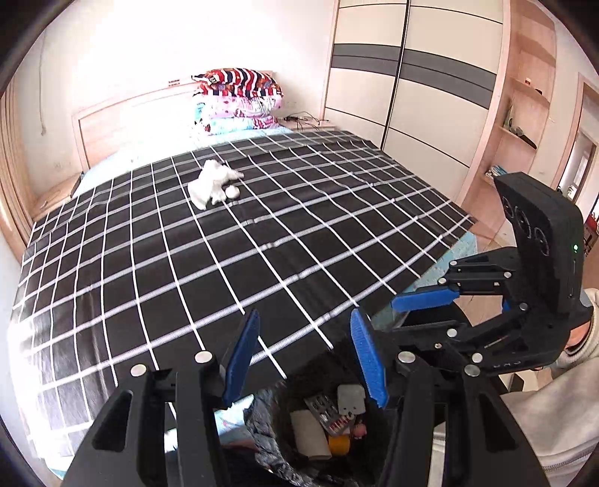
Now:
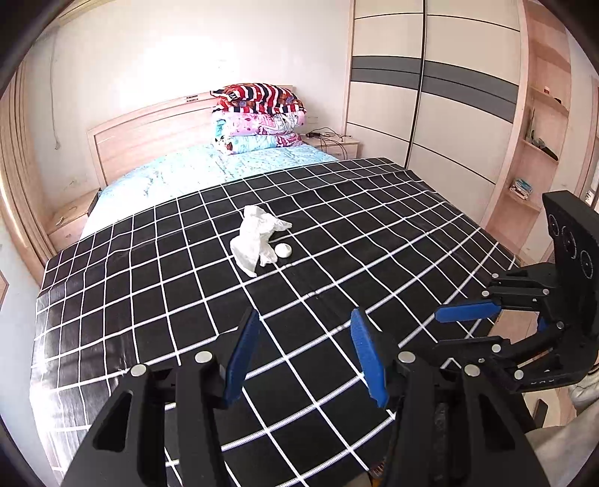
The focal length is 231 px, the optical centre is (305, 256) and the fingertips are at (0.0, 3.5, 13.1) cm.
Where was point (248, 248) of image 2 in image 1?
[203, 190]
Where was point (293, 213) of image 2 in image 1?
[248, 168]
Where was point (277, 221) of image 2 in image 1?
[230, 170]
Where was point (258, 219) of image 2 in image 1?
[214, 169]
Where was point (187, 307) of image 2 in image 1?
[148, 237]
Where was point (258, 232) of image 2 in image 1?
[213, 178]
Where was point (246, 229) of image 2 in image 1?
[203, 176]
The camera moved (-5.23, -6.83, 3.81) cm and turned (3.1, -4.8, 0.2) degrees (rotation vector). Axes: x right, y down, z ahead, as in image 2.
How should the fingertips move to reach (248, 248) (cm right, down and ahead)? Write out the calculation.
Match in image 1: (203, 190)
Lens distortion: too large to triangulate
Estimated depth ≈ 27.3 cm
Right of the camera ≈ -6.9 cm
Down from the camera ≈ -0.9 cm
Offset = (right, down, depth) - fingertips = (-6.9, -0.9, 27.3) - (0.0, 3.5, 13.1) = (-6.9, -4.4, 14.2) cm
Would the fingertips close on that exact spot? no
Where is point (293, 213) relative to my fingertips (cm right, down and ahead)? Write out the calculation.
Match in image 1: (248, 168)
Lens distortion: too large to triangulate
Estimated depth ≈ 36.9 cm
Right of the camera = (x - centre x) * depth / focal length = (293 - 305) * 36.9 / 231 = -1.9 cm
Down from the camera = (y - centre y) * depth / focal length = (213 - 256) * 36.9 / 231 = -6.9 cm
Offset = (right, down, depth) - fingertips = (-1.9, -6.9, 36.9) - (0.0, 3.5, 13.1) = (-1.9, -10.4, 23.8) cm
Would the fingertips close on that exact spot? no
